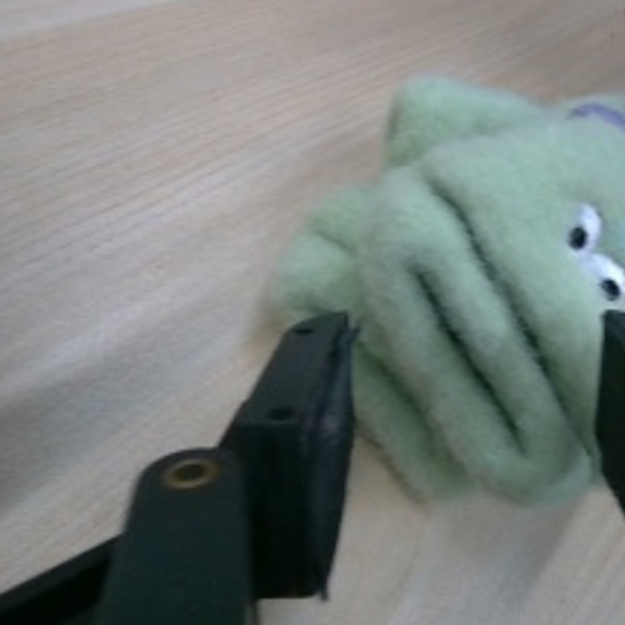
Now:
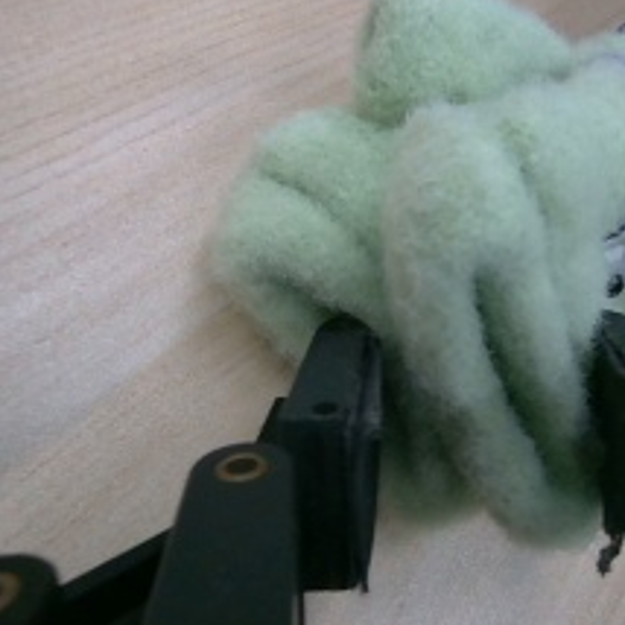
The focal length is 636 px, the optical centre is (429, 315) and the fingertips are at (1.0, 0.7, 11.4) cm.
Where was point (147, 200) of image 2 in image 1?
[218, 234]
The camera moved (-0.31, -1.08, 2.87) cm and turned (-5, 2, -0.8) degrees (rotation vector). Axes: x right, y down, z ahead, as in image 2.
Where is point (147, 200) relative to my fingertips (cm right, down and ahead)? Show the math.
In image 1: (218, 234)
Lens distortion: small
With the camera's turn undone = (218, 234) rotated by (5, -2, 0.8) degrees = (191, 172)
Parallax in x = 191 - 147 = 44 px
Pixels from centre = 191 - 429 = -238 px
Depth = (focal length * move right - pixels from centre * move ahead) / parallax = (636 * (-0.31) - (-238) * 2.87) / 44 = (-197.16 - (-683.06)) / 44 = 485.9 / 44 = 11.0 cm
Right of the camera = (x - centre x) * depth / focal length = (147 - 429) * 11.0 / 636 = -4.9 cm
Down from the camera = (y - centre y) * depth / focal length = (200 - 315) * 11.0 / 636 = -2.0 cm
Offset = (right, down, depth) - fingertips = (-4.9, -2.0, 11.0) - (1.0, 0.7, 11.4) = (-5.9, -2.7, -0.4) cm
Is that point where the fingertips would close? no
